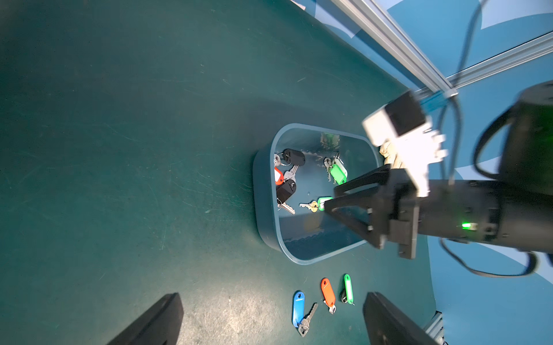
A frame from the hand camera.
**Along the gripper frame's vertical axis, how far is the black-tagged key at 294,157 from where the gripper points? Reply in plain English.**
You'd move 2.1 centimeters down.

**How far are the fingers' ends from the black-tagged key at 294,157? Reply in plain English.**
The black-tagged key at 294,157 is 23.8 centimeters away.

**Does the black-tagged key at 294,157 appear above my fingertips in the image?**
Yes.

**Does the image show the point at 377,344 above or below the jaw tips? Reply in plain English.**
In the image, the point at 377,344 is below the jaw tips.

